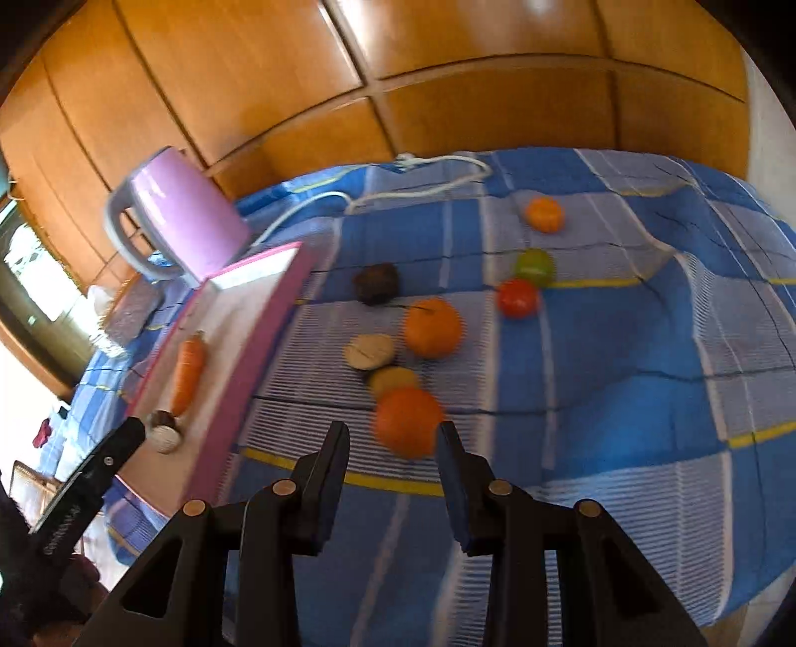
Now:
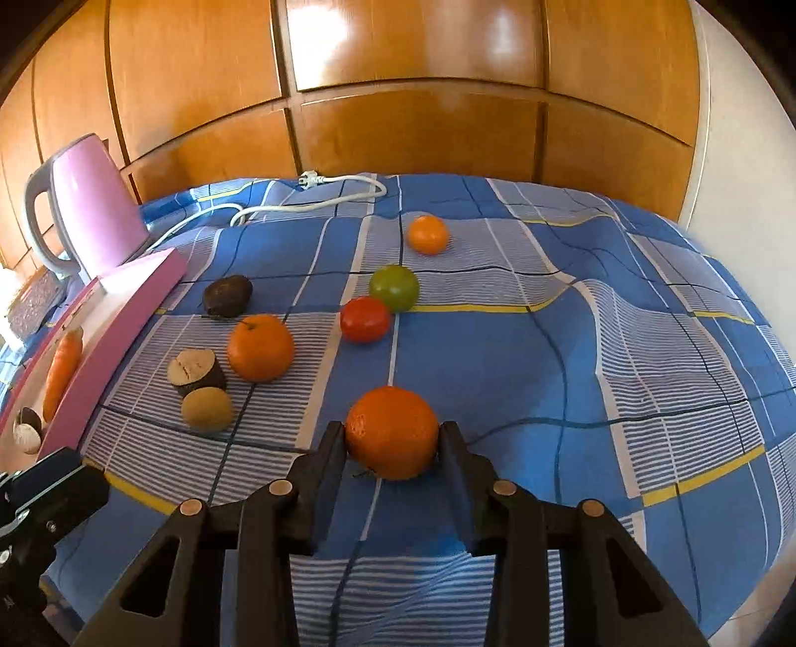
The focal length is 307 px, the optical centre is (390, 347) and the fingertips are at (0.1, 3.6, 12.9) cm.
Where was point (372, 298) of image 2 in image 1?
[521, 278]
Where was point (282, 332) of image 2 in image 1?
[452, 313]
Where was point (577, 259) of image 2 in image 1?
[670, 230]
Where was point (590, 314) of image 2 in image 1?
[687, 283]
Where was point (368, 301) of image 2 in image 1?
[519, 282]
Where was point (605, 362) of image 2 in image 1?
[699, 327]
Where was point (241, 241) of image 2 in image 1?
[366, 229]
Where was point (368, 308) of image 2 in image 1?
[520, 287]
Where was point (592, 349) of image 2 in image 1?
[690, 315]
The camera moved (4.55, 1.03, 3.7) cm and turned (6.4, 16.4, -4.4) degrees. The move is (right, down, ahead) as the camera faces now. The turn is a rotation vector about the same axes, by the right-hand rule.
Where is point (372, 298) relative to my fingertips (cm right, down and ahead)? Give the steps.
In image 1: (521, 278)
Lens distortion: too large to triangulate
Depth ≈ 18.1 cm
Right of the camera = (x - centre x) * depth / focal length = (372 - 390) * 18.1 / 307 = -1.1 cm
Down from the camera = (y - centre y) * depth / focal length = (298 - 347) * 18.1 / 307 = -2.9 cm
From the fingertips = (right, down, depth) - fingertips = (-1.1, -2.9, 18.1) - (0.1, 3.6, 12.9) = (-1.2, -6.5, 5.2) cm
Would closing now pinch that exact spot? no
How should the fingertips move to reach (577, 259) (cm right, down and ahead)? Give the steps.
In image 1: (670, 230)
Lens distortion: too large to triangulate
Depth ≈ 23.2 cm
Right of the camera ≈ 17.0 cm
Down from the camera ≈ -8.0 cm
From the fingertips = (right, down, depth) - fingertips = (17.0, -8.0, 23.2) - (0.1, 3.6, 12.9) = (16.9, -11.6, 10.3) cm
Would closing now pinch that exact spot? no
